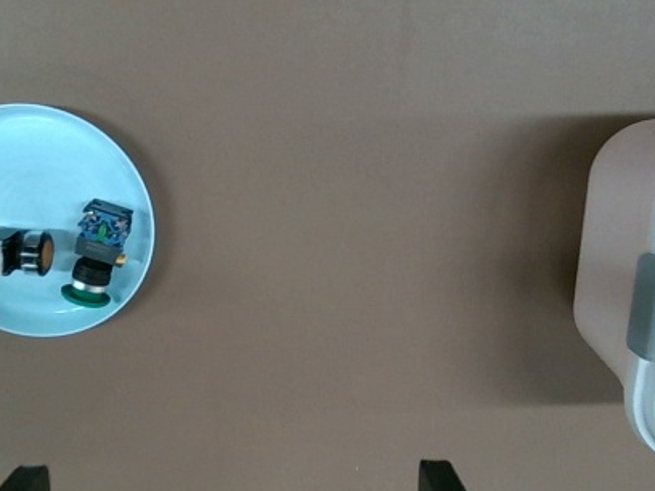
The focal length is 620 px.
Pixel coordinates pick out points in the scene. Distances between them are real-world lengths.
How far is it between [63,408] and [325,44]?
37.5 centimetres

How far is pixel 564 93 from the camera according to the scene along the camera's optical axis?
1.607 ft

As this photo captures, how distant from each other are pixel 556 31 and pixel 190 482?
0.49 metres

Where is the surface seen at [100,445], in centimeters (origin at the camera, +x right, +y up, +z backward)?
(-20.2, -17.8, -53.9)

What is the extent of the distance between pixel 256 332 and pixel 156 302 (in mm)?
87

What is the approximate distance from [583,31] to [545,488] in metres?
0.41

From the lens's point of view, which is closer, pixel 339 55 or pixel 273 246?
pixel 339 55

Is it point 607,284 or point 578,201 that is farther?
point 578,201

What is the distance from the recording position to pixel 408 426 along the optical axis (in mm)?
565

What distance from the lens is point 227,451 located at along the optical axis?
554 millimetres

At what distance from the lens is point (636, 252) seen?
39.4 cm

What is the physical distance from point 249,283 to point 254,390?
0.10m

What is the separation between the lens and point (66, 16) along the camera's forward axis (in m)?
0.43

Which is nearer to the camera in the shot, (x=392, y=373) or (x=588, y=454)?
(x=392, y=373)

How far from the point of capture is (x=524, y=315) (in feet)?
1.78

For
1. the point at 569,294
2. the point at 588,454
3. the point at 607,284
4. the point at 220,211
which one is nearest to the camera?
the point at 607,284

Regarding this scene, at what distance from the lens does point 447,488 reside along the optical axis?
0.14m

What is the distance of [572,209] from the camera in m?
0.52

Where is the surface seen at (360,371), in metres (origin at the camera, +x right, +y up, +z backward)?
(0.027, -0.109, -0.544)

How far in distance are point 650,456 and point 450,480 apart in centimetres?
55.4

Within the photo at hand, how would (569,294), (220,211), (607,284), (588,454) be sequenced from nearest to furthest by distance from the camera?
(607,284) → (220,211) → (569,294) → (588,454)

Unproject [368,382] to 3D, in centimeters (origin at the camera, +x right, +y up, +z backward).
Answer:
(3.5, -12.0, -54.8)

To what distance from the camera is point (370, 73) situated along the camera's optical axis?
0.47 metres
